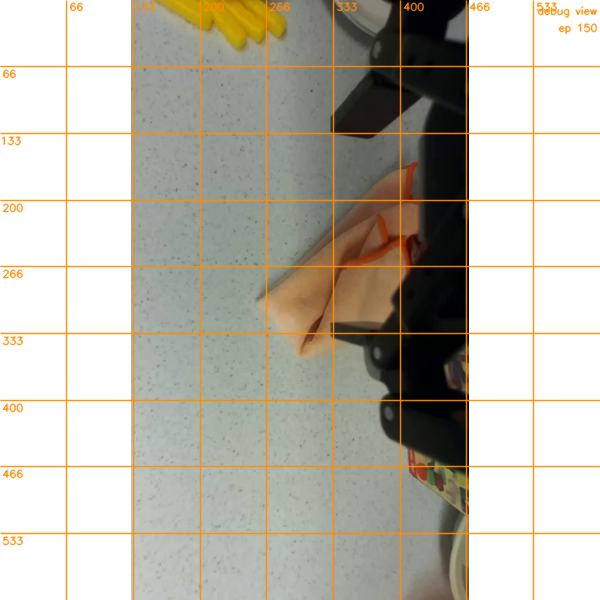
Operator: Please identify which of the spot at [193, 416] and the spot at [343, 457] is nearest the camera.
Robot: The spot at [193, 416]
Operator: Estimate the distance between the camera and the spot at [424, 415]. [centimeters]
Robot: 9.3 cm
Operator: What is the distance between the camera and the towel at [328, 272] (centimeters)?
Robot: 29.2 cm
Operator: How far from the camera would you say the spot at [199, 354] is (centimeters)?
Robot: 28.8 cm
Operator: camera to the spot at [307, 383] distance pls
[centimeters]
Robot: 31.9 cm
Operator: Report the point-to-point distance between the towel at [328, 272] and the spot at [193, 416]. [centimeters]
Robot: 16.5 cm
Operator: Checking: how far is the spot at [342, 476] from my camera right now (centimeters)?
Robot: 33.2 cm
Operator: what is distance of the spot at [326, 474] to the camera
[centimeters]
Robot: 32.7 cm
